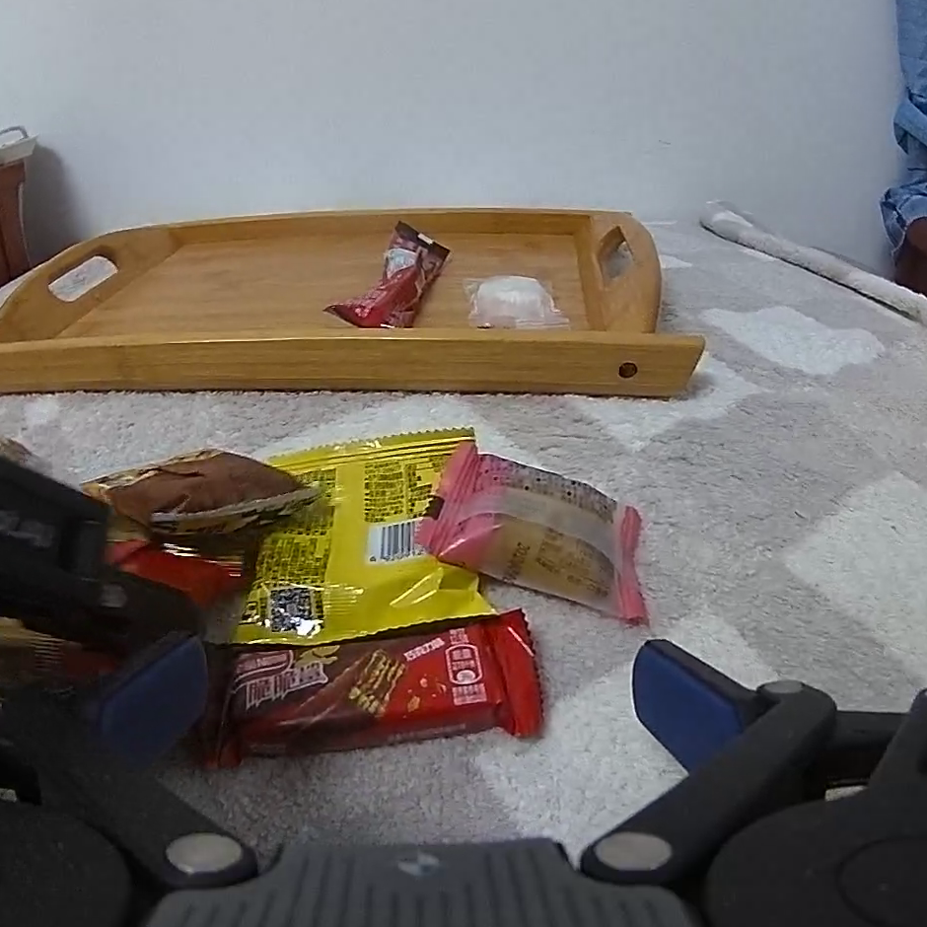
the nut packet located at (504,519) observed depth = 8 inches
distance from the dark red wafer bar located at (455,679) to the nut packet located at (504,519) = 2 inches
